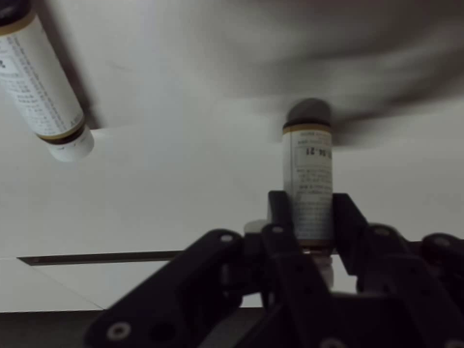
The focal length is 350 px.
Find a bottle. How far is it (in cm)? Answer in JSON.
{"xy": [0, 22], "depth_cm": 12.3}
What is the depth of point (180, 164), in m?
0.216
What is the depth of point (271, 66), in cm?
15.8
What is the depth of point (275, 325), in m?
0.085
